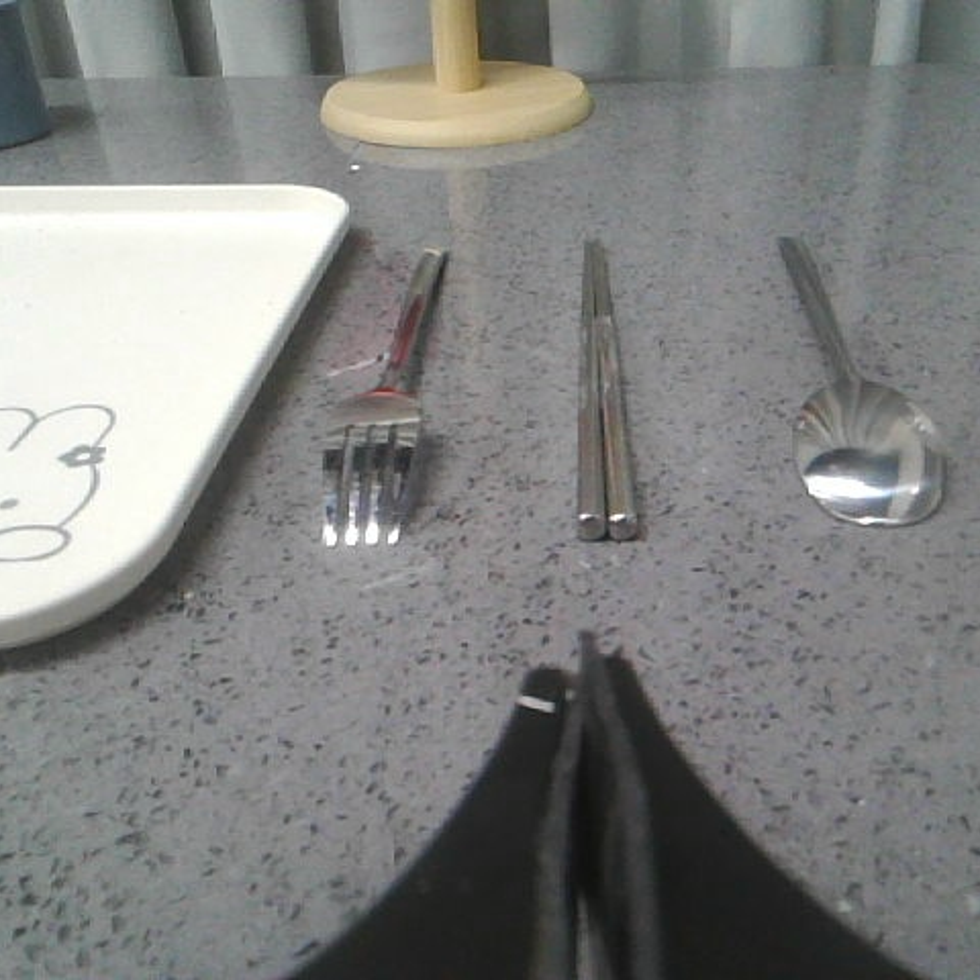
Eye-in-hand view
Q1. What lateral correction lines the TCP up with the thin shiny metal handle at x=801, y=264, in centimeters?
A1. Best guess: 8.1 centimeters right.

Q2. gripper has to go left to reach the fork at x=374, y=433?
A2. Yes

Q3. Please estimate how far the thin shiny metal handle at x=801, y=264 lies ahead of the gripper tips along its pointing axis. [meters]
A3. Roughly 0.272 meters ahead of the tips.

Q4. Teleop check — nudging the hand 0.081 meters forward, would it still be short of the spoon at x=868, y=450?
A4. Yes

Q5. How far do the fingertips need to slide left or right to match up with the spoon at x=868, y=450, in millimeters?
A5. Approximately 75 millimeters right.

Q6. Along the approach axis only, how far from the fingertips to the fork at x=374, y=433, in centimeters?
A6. Still 14.3 centimeters.

